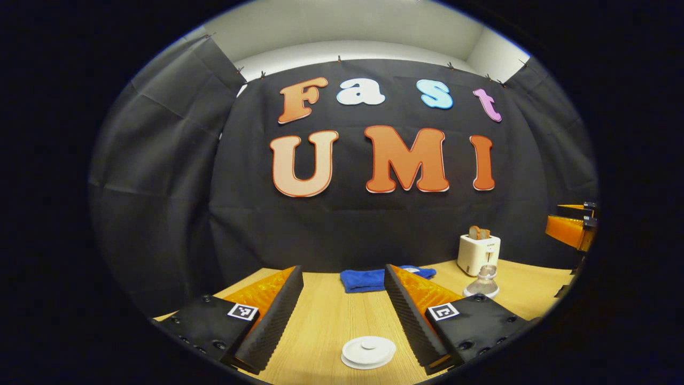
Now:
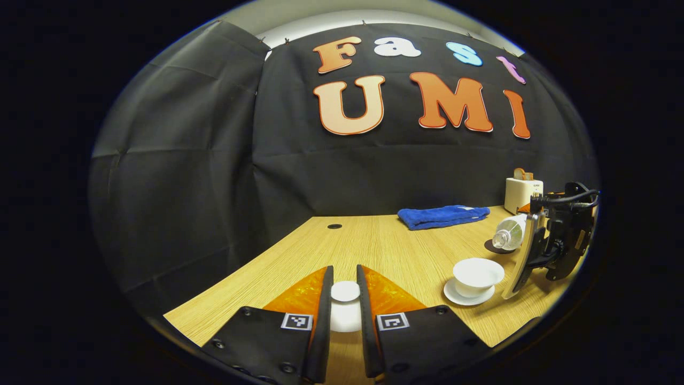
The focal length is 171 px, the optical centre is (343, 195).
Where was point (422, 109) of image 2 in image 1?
[371, 172]
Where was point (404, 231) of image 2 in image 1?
[340, 293]
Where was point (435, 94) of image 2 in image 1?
[388, 152]
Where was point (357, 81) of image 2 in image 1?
[311, 137]
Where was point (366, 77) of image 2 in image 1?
[321, 132]
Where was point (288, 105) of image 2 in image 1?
[246, 157]
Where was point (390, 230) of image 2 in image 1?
[327, 291]
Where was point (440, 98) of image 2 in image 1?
[392, 157]
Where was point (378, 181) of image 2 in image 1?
[321, 242]
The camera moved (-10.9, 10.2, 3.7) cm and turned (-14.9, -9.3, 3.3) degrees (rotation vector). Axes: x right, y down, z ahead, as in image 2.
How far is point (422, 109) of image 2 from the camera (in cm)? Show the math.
Same point in image 1: (371, 172)
Lens distortion: too large to triangulate
Estimated depth ≈ 54.8 cm
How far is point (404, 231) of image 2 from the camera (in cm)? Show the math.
Same point in image 1: (340, 293)
Lens distortion: too large to triangulate
Estimated depth ≈ 52.3 cm
